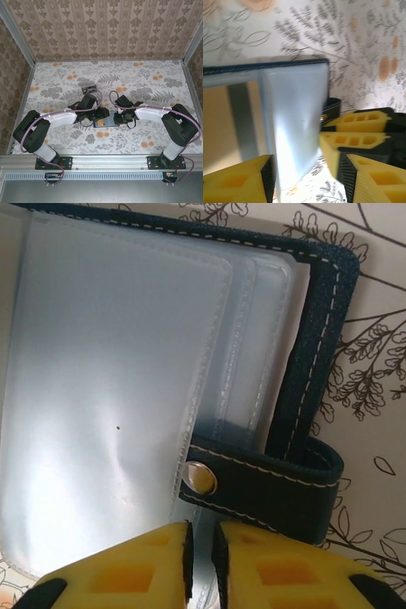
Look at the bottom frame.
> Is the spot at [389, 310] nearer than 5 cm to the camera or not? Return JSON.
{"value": false}
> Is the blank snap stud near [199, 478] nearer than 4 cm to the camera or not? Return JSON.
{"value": false}
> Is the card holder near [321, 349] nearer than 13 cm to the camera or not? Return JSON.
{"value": true}
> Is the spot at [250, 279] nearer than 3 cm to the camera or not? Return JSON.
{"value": false}
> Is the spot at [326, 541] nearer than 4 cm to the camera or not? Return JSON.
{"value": false}
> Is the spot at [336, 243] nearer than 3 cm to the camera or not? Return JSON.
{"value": false}
